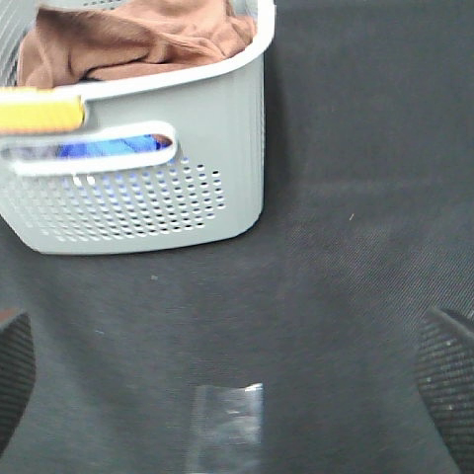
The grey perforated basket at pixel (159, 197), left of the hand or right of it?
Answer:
For the grey perforated basket at pixel (159, 197), it's left.
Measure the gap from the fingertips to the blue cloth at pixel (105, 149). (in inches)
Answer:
Close to 9.9 inches.
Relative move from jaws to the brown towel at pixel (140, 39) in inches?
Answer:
About 3.1 inches left, 2.5 inches up and 15.9 inches forward.
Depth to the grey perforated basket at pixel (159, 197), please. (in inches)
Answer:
Maybe 14.8 inches.
